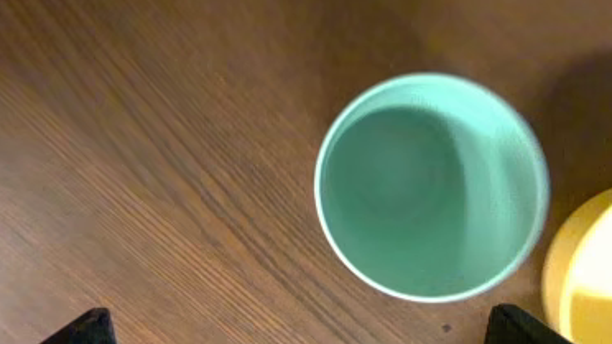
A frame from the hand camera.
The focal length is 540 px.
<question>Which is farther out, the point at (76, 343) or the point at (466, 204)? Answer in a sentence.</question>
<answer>Comparing the point at (76, 343) with the point at (466, 204), the object at greater depth is the point at (466, 204).</answer>
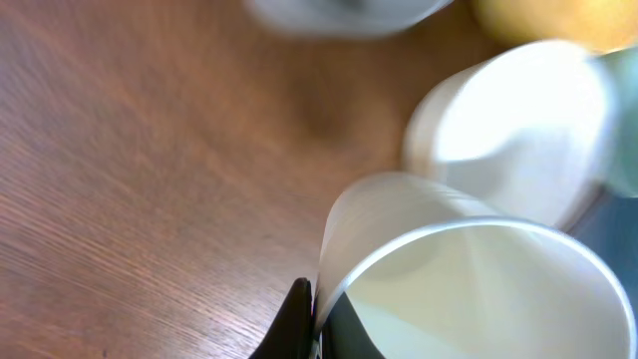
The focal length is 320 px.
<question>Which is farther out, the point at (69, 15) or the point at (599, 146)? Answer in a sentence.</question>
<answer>Comparing the point at (69, 15) with the point at (599, 146), the object at greater depth is the point at (599, 146).</answer>
